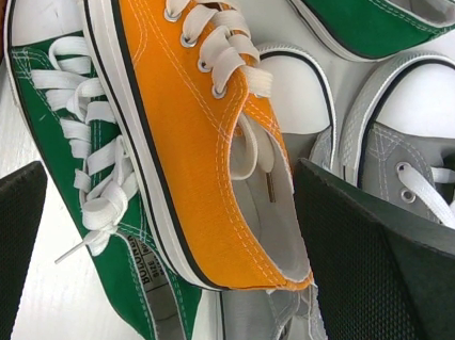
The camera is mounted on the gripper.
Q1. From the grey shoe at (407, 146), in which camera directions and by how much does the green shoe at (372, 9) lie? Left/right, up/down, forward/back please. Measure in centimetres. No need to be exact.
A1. Left by 3 cm; up by 8 cm; back by 2 cm.

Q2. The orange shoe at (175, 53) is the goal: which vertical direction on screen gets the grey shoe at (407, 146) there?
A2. Up.

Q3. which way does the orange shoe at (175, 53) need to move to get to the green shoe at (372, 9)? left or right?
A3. Right.

